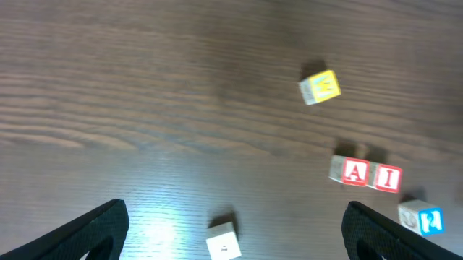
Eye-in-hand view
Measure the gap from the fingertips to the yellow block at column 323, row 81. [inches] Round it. 8 inches
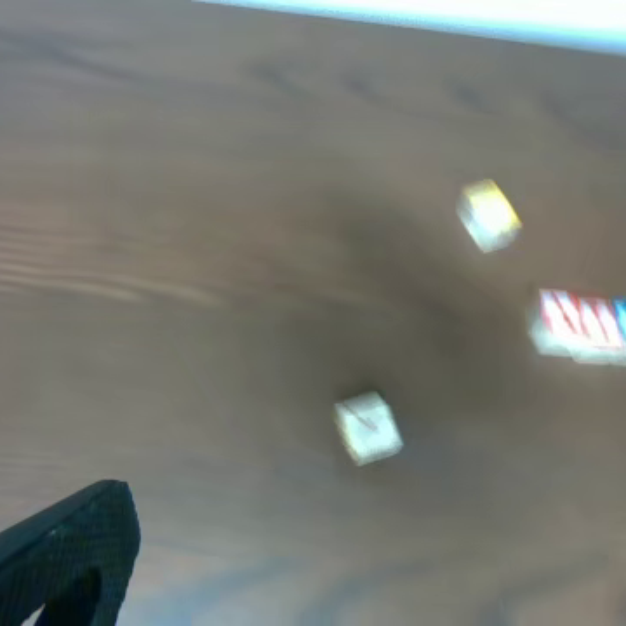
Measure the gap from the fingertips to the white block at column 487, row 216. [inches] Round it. 16 inches
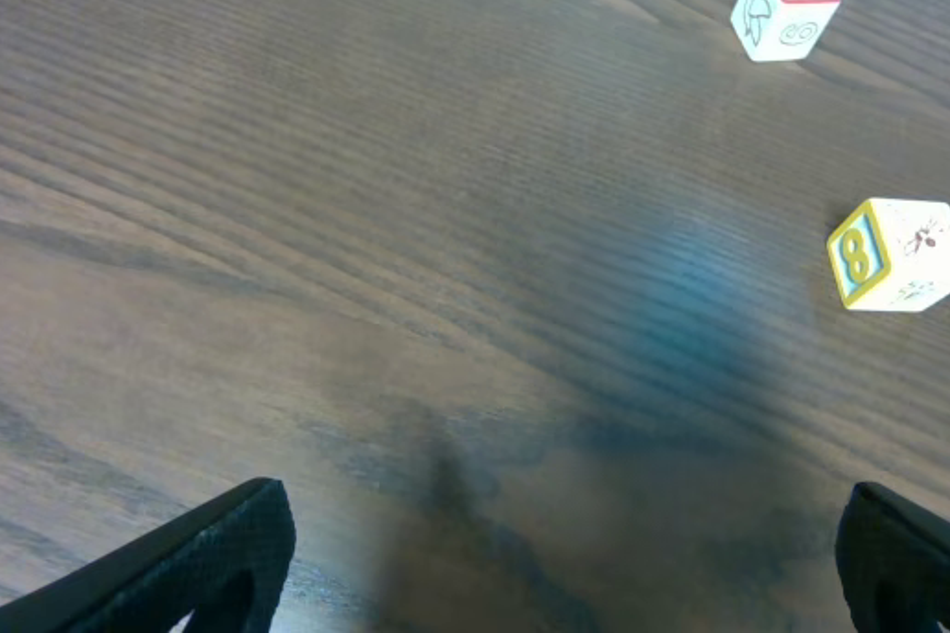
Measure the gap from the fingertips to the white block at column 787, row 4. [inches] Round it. 9 inches
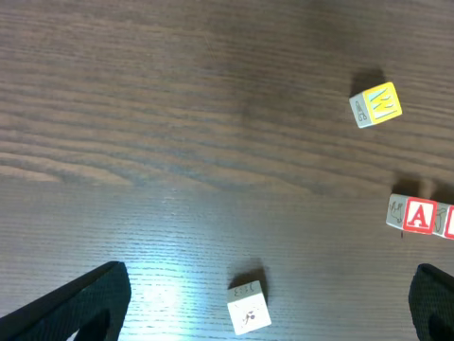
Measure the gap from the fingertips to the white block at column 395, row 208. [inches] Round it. 9 inches
